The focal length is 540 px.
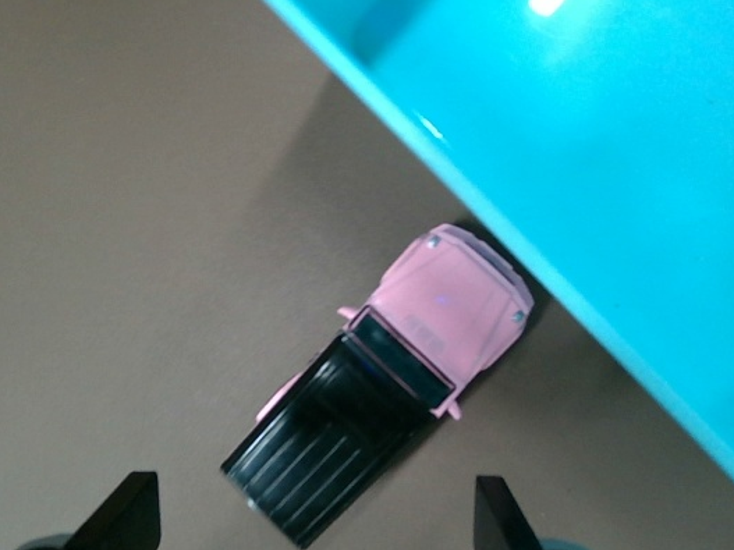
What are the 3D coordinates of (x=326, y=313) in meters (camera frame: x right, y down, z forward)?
(-0.017, 0.017, 0.230)

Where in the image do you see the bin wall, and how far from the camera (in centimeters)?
(634,162), 20.0 centimeters

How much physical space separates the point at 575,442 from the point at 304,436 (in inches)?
4.21

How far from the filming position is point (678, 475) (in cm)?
20.3

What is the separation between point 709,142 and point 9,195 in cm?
30.7

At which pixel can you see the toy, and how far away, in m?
(390, 380), 0.182 m

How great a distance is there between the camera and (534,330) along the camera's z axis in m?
0.212

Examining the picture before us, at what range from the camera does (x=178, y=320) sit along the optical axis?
24.6cm

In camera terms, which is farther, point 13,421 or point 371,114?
point 13,421

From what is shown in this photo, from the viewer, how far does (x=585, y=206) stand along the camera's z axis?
0.672 ft

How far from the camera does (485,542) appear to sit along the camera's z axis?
13.4 centimetres

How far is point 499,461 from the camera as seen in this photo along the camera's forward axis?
0.217m

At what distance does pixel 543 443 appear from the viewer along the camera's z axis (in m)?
0.213

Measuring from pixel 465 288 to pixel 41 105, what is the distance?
0.720 feet

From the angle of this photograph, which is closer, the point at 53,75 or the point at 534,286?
the point at 534,286

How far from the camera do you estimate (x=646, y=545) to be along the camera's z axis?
0.206 metres

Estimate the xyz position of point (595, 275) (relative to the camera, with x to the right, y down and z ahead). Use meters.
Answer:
(0.087, 0.000, 0.206)

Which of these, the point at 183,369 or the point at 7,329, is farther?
the point at 7,329

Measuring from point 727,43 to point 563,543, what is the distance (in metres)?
0.192
